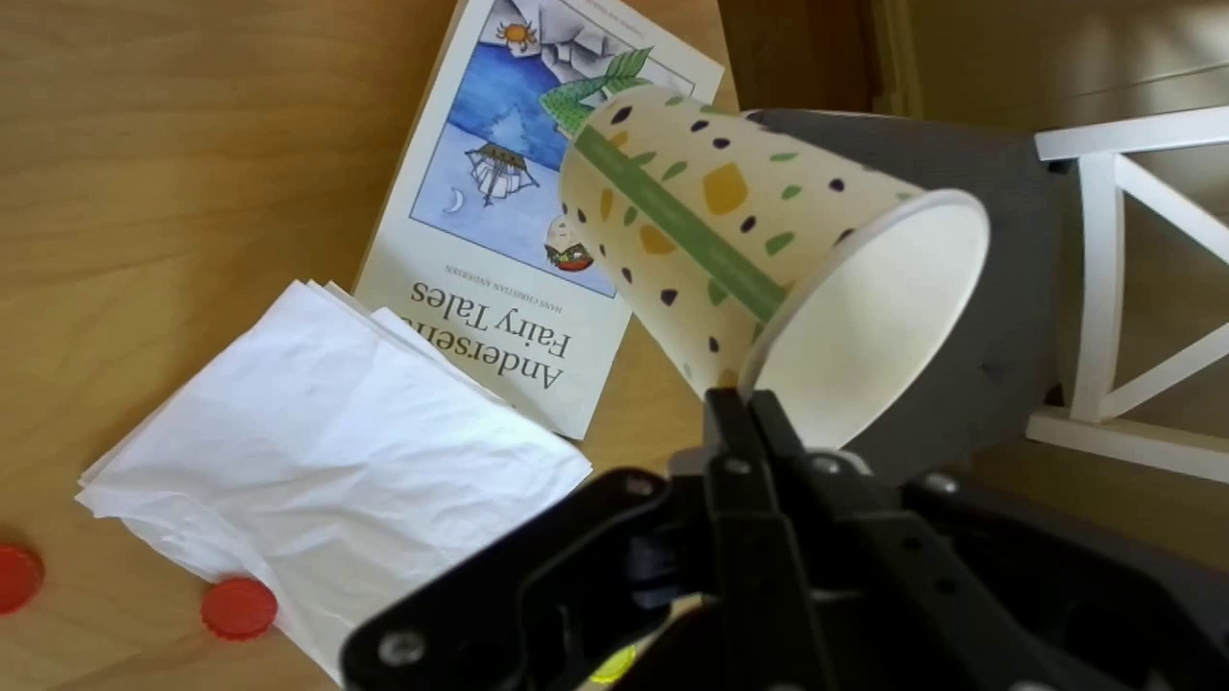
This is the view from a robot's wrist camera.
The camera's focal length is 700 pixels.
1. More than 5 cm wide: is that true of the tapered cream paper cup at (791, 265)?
yes
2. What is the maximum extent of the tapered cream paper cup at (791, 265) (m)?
approximately 0.123 m
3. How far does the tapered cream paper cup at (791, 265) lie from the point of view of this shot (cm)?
approximately 15.4 cm
